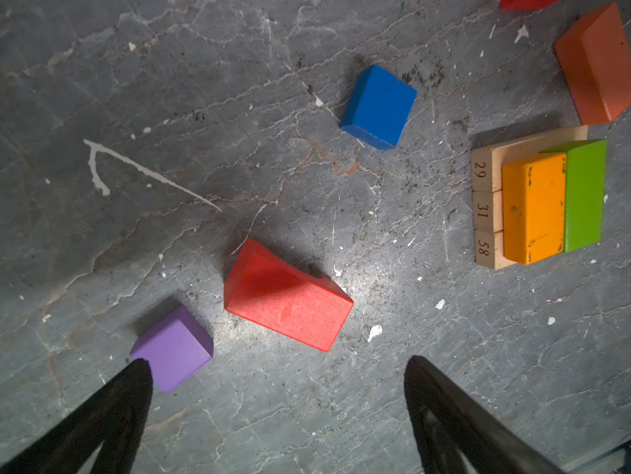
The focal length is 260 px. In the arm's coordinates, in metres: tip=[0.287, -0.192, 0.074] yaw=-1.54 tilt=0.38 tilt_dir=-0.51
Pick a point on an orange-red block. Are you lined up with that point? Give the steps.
Orange-red block: pixel (299, 305)
Where the gripper would land: (261, 323)
Error right in the picture: about 0.018 m
Error up in the picture: about 0.008 m
Picture right, in the arm's axes = (cos(yaw), sin(yaw)) = (cos(-1.54), sin(-1.54)) = (0.031, -1.000)
Picture up, in the arm's axes = (-sin(yaw), cos(yaw)) = (1.000, 0.031)
Move = error right * picture right + error up * picture up = 0.018 * (0.031, -1.000) + 0.008 * (1.000, 0.031) = (0.009, -0.018) m
Target = tip + move = (0.287, -0.192) + (0.009, -0.018) = (0.296, -0.210) m
Distance to move = sqrt(0.009^2 + (-0.018)^2) = 0.02012 m
Lined up (within 0.02 m)? 0.02012 >= 0.02, so no
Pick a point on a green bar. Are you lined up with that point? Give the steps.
Green bar: pixel (586, 153)
Where the gripper would land: (261, 323)
Error right in the picture: about 0.189 m
Error up in the picture: about 0.080 m
Picture right, in the arm's axes = (cos(yaw), sin(yaw)) = (cos(-1.54), sin(-1.54)) = (0.031, -1.000)
Picture up, in the arm's axes = (-sin(yaw), cos(yaw)) = (1.000, 0.031)
Move = error right * picture right + error up * picture up = 0.189 * (0.031, -1.000) + 0.080 * (1.000, 0.031) = (0.086, -0.187) m
Target = tip + move = (0.287, -0.192) + (0.086, -0.187) = (0.373, -0.379) m
Distance to move = sqrt(0.086^2 + (-0.187)^2) = 0.206 m
Lined up (within 0.02 m)? 0.206 >= 0.02, so no
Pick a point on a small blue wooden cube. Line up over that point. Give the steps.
Small blue wooden cube: pixel (381, 102)
Where the gripper would land: (261, 323)
Error right in the picture: about 0.063 m
Error up in the picture: about 0.102 m
Picture right, in the arm's axes = (cos(yaw), sin(yaw)) = (cos(-1.54), sin(-1.54)) = (0.031, -1.000)
Picture up, in the arm's axes = (-sin(yaw), cos(yaw)) = (1.000, 0.031)
Move = error right * picture right + error up * picture up = 0.063 * (0.031, -1.000) + 0.102 * (1.000, 0.031) = (0.104, -0.060) m
Target = tip + move = (0.287, -0.192) + (0.104, -0.060) = (0.391, -0.252) m
Distance to move = sqrt(0.104^2 + (-0.060)^2) = 0.120 m
Lined up to begin with (within 0.02 m)? 0.120 >= 0.02, so no
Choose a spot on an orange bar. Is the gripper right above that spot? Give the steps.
Orange bar: pixel (533, 176)
Where the gripper would land: (261, 323)
Error right in the picture: about 0.153 m
Error up in the picture: about 0.067 m
Picture right, in the arm's axes = (cos(yaw), sin(yaw)) = (cos(-1.54), sin(-1.54)) = (0.031, -1.000)
Picture up, in the arm's axes = (-sin(yaw), cos(yaw)) = (1.000, 0.031)
Move = error right * picture right + error up * picture up = 0.153 * (0.031, -1.000) + 0.067 * (1.000, 0.031) = (0.072, -0.151) m
Target = tip + move = (0.287, -0.192) + (0.072, -0.151) = (0.359, -0.343) m
Distance to move = sqrt(0.072^2 + (-0.151)^2) = 0.167 m
Lined up (within 0.02 m)? 0.167 >= 0.02, so no
